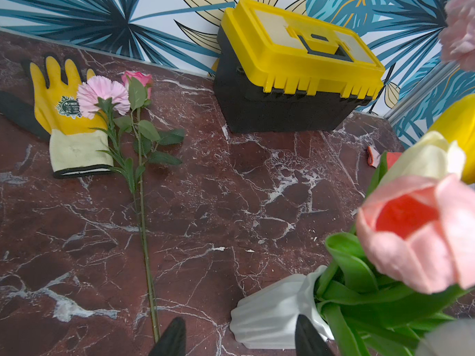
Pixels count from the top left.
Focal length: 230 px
If someone pokes the left side of the yellow glove located at x=77, y=143 from the camera's perspective, does it slide closer or farther with respect to the white vase located at x=264, y=317? closer
If this camera image were flipped horizontally once, which side of the yellow glove located at x=77, y=143 would the white vase located at x=264, y=317 be on: left or right? left
